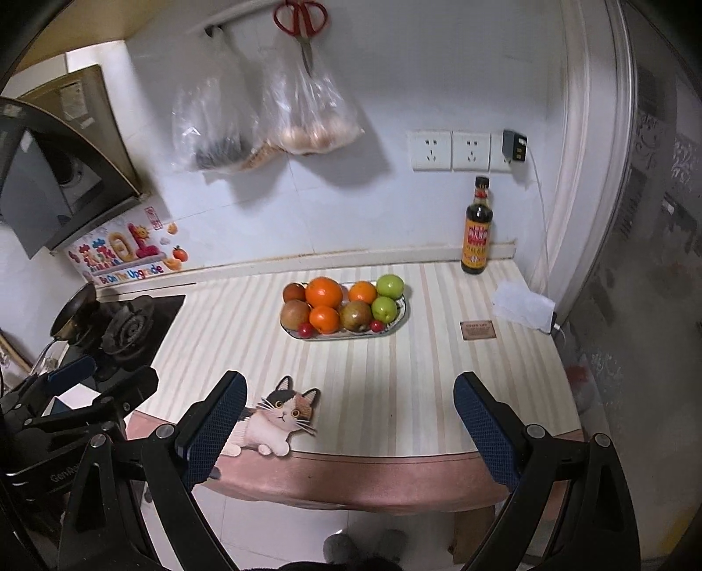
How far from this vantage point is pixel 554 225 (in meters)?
0.45

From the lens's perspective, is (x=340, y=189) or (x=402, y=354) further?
(x=340, y=189)

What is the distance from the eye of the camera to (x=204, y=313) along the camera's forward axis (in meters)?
0.67

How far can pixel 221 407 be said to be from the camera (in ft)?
0.29

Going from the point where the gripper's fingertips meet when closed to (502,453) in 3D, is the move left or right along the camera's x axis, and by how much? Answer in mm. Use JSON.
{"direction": "right", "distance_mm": 48}

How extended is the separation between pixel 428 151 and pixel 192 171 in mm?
465

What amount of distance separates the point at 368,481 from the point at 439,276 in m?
0.47

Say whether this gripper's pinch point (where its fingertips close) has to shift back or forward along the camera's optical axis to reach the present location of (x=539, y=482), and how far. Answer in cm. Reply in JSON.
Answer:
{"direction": "back", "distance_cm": 8.4}

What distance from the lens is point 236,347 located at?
57.2cm

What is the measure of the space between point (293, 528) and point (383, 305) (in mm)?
1019

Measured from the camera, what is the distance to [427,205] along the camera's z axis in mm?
574

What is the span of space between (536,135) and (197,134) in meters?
0.68

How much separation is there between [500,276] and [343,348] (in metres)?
0.42

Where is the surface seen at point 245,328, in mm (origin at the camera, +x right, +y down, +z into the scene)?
(-245, 72, 610)

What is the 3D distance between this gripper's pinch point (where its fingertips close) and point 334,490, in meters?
0.33

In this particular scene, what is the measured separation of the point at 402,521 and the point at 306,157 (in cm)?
124.1

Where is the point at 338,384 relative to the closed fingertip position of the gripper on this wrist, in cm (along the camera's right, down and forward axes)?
(-2.1, 11.9, 34.8)

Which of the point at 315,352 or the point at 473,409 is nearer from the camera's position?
the point at 473,409

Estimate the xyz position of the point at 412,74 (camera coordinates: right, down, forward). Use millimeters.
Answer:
(116, -411, 364)

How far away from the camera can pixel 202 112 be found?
337 millimetres

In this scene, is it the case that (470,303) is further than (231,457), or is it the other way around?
(470,303)

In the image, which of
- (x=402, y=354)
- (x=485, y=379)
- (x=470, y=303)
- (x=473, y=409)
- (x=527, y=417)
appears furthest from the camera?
(x=470, y=303)

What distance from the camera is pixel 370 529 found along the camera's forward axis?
777 millimetres

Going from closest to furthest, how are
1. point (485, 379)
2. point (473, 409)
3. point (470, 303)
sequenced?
point (473, 409) < point (485, 379) < point (470, 303)

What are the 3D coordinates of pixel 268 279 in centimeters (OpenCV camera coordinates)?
(-22.2, -5.3, 72.7)

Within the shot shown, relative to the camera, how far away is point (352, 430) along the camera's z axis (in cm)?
41.0

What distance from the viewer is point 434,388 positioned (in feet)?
1.44
